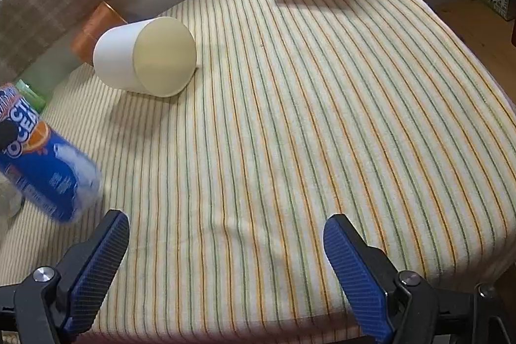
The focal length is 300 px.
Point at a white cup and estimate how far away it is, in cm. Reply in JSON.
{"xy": [148, 57], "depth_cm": 25.1}
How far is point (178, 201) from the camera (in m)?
0.218
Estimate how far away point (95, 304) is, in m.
0.073
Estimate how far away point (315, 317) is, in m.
0.135
